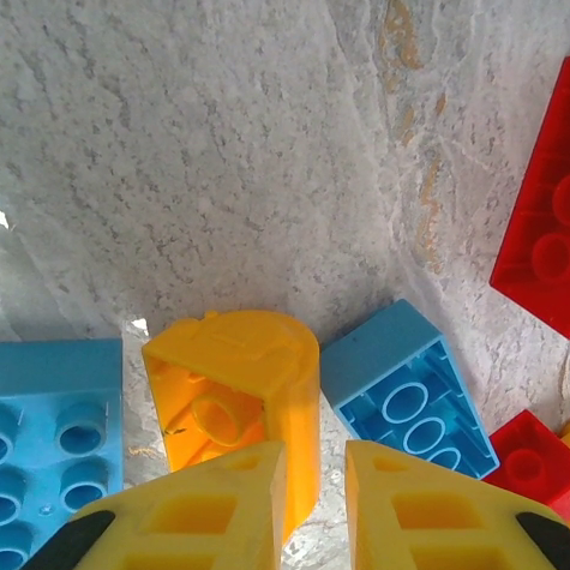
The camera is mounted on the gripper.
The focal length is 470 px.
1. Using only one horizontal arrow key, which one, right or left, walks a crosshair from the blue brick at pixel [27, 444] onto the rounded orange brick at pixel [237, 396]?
Right.
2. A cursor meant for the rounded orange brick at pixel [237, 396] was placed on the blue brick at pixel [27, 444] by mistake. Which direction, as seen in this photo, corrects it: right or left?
Right.
